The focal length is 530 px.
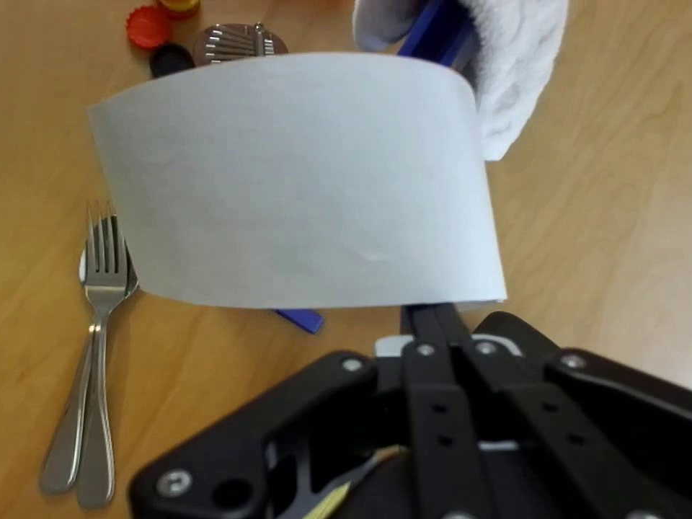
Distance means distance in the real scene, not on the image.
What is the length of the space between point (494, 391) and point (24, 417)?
0.36 meters

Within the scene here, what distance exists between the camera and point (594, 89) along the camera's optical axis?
45.5 cm

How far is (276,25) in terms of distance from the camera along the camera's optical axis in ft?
1.33

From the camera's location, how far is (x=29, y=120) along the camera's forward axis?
0.37 metres

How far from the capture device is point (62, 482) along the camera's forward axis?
0.35 metres

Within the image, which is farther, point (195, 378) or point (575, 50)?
point (575, 50)

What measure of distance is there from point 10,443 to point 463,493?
0.38 meters

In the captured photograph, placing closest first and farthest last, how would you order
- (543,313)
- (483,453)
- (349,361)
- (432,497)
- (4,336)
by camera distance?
(432,497) → (483,453) → (349,361) → (4,336) → (543,313)

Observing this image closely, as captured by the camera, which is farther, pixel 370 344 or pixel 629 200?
pixel 629 200

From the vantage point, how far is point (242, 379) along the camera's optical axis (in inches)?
15.14

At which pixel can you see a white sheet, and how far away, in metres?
(295, 179), 0.135 metres

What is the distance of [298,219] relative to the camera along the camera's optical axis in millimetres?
137

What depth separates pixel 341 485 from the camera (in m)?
0.12

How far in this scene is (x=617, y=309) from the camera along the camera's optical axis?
447 mm

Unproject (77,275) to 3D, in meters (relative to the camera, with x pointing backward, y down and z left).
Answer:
(-0.368, 0.011, 0.189)

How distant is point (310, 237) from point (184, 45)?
31.8 cm

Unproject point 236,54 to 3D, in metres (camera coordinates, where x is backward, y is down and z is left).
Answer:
(-0.377, -0.147, 0.078)

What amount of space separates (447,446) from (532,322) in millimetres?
370
